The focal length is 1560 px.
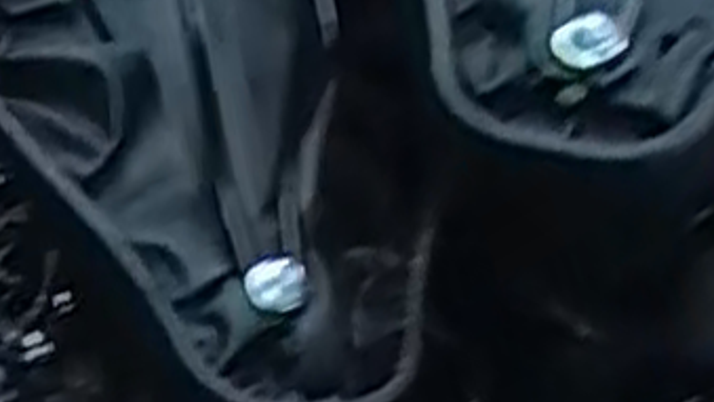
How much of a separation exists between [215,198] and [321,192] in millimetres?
48

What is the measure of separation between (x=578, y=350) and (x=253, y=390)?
116 mm

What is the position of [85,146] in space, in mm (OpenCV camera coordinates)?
(-85, -17, 487)

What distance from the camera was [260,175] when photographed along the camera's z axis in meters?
0.503

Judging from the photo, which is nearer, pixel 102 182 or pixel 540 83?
pixel 540 83

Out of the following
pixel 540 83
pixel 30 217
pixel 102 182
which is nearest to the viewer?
pixel 540 83

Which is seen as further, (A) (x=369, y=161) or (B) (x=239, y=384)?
(A) (x=369, y=161)

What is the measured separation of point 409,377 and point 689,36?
130 millimetres

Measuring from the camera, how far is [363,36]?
501 millimetres

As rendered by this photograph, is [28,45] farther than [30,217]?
No

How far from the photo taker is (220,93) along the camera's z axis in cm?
49.5

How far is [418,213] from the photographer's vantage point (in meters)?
0.498

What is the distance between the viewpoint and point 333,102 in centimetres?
51.1

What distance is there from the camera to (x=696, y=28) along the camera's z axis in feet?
1.540

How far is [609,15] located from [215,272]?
5.44 inches

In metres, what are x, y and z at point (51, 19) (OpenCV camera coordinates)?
(-0.104, -0.062, 0.525)

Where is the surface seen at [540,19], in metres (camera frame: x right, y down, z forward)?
(0.054, -0.054, 0.467)

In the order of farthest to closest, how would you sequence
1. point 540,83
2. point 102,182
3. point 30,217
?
point 30,217
point 102,182
point 540,83

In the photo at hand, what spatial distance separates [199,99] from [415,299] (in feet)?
0.302

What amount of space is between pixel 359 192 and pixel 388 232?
0.018 metres

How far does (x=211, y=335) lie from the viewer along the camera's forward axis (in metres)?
0.476

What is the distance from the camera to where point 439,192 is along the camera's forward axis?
0.494 metres

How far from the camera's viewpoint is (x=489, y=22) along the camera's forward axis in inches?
18.23
